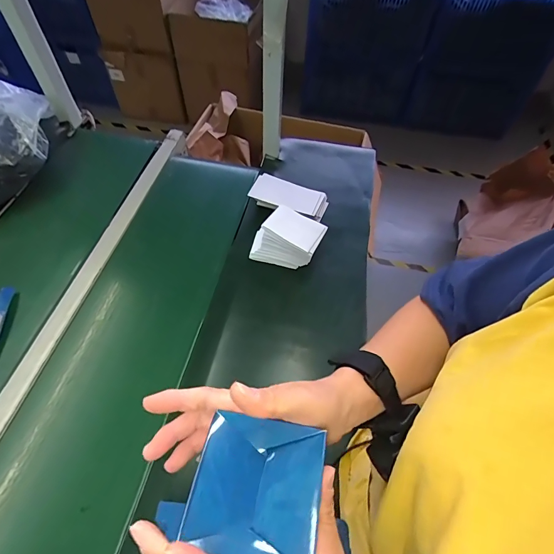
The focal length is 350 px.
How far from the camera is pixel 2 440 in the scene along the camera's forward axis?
552mm

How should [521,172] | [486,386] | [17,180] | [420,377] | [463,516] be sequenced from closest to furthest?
1. [463,516]
2. [486,386]
3. [420,377]
4. [17,180]
5. [521,172]

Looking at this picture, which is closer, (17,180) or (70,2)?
(17,180)

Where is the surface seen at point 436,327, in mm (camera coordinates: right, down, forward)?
(152, 48, 333)

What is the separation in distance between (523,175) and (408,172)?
0.525 metres

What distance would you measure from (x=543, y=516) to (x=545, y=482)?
0.016 meters

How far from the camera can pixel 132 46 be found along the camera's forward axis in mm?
1587

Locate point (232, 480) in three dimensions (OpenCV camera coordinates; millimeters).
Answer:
(-30, 134, 230)

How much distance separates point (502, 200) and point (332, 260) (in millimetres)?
1049

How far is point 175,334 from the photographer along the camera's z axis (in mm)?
684

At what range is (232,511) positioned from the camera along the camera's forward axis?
0.219 metres

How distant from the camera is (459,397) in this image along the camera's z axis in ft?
0.770

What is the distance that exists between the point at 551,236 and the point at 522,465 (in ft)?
0.540

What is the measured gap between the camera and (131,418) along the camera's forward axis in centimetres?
61.1

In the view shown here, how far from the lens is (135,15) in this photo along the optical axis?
146.0cm

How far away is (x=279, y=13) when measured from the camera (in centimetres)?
63.4

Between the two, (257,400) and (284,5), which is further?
(284,5)

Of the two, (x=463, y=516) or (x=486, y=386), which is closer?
(x=463, y=516)

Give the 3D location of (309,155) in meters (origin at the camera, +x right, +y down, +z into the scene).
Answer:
(0.085, -0.323, 0.923)

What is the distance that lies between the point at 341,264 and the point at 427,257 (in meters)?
0.963

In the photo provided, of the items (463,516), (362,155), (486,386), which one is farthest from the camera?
(362,155)

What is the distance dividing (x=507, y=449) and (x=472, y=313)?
0.410ft

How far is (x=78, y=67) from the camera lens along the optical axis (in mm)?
1764
